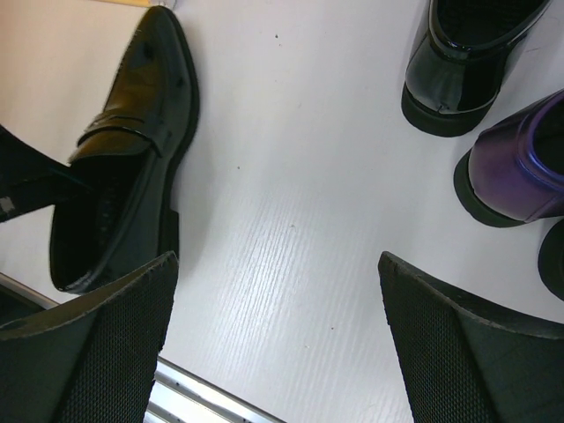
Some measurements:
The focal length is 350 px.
What forward advance puts the fingertips level with the purple shoe @ (509,176)? Use a full sentence.
Ignoring sideways offset, the purple shoe @ (509,176) is ahead of the fingertips along the gripper's axis by 7.2 centimeters.
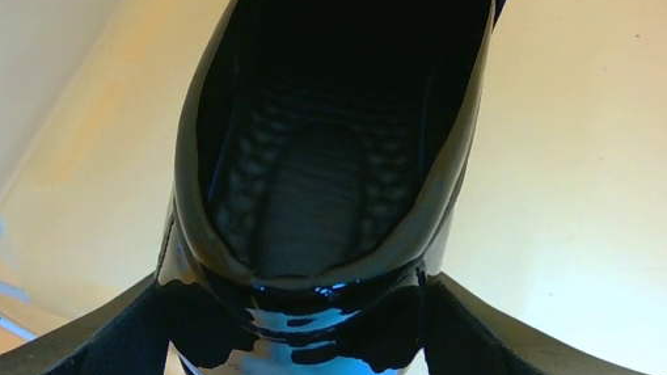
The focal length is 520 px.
What forward advance puts the fingertips level with the glossy black shoe? Use a full sentence.
Ignoring sideways offset, the glossy black shoe is ahead of the fingertips along the gripper's axis by 1.9 centimeters.
